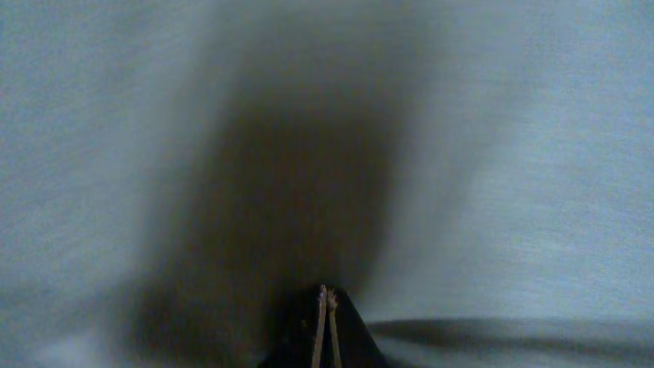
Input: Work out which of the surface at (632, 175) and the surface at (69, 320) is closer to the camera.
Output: surface at (632, 175)
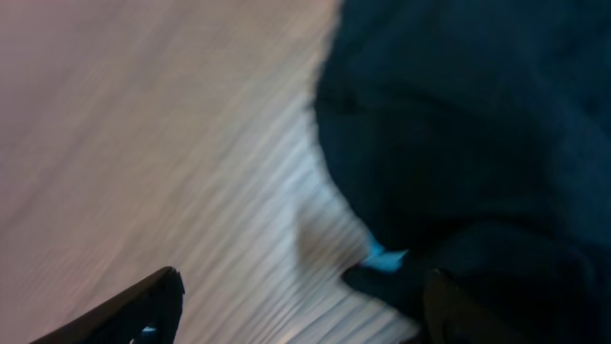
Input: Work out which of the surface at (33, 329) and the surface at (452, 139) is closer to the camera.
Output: surface at (452, 139)
